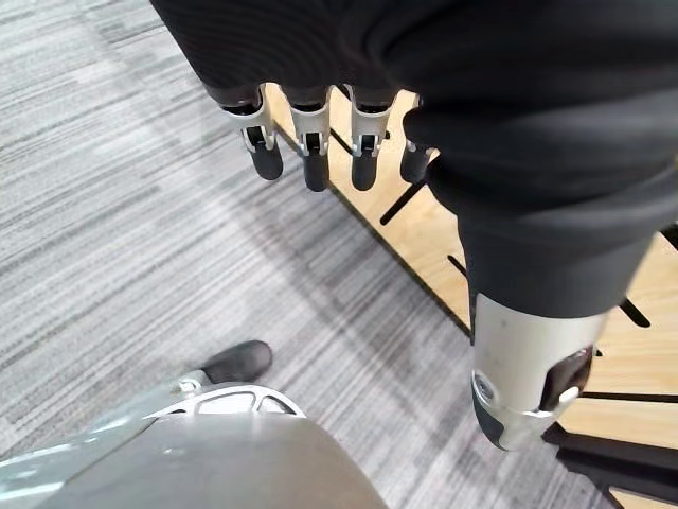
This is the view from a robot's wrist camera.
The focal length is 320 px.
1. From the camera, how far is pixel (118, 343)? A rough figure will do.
Pixel (118, 343) sits about 516 mm away.
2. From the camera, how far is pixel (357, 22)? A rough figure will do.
Pixel (357, 22) sits about 60 mm away.
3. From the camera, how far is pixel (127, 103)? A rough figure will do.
Pixel (127, 103) sits about 650 mm away.
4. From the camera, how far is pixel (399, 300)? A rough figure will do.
Pixel (399, 300) sits about 683 mm away.
